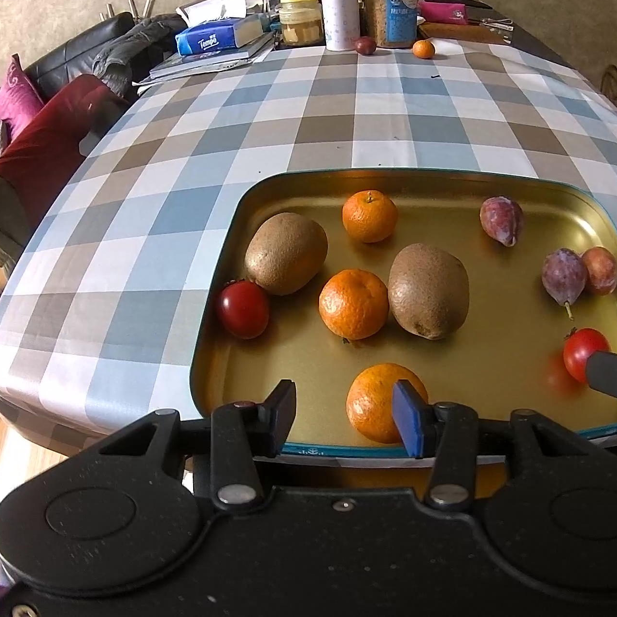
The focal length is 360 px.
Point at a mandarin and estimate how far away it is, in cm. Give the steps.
Location: (354, 306)
Edges: (318, 304), (388, 304)
Size in pixels = 388 - 318 = 70 px
Actual size ≈ 4.1 cm
Distance = focal length × actual size / size in pixels = 360 × 4.1 / 70 = 21.1 cm
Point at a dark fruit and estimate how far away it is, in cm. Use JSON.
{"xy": [501, 215], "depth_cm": 24.6}
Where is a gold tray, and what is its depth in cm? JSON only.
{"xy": [490, 367], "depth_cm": 21.5}
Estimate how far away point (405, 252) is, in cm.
21.3
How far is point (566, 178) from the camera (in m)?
0.313
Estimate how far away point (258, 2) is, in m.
0.693
